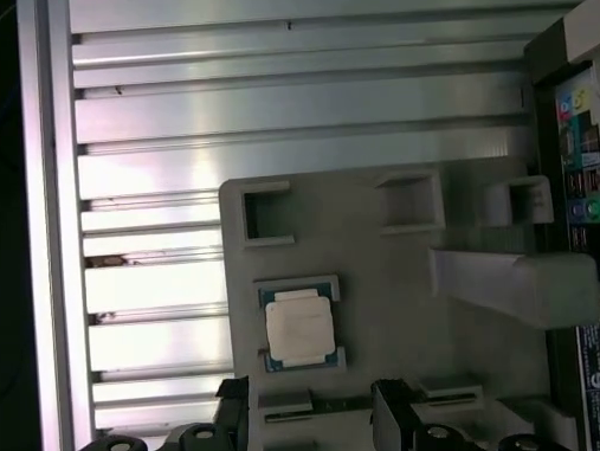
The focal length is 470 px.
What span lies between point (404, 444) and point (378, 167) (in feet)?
0.77

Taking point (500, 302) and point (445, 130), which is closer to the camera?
point (500, 302)

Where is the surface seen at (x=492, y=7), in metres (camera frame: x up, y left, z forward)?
(0.159, -0.141, 0.341)

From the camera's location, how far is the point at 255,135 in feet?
1.08

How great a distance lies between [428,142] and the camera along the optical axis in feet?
1.10

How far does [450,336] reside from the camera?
32.7cm

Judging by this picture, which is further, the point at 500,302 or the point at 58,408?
the point at 58,408

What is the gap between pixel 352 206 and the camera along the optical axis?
0.33m

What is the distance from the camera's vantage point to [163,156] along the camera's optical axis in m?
0.33

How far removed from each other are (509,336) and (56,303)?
31.7cm

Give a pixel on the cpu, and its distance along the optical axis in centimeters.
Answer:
[301,327], 30.7 centimeters

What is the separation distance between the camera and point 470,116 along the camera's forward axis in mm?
338

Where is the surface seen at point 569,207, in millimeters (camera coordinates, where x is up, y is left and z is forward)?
(12, -181, 317)

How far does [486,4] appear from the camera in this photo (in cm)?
34.0

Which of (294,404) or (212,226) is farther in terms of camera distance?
(212,226)

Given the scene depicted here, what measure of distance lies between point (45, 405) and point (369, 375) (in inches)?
8.80

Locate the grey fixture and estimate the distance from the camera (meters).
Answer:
(380,283), 0.325 meters

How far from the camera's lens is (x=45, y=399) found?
1.034ft

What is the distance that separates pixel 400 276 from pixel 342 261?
4.2 centimetres
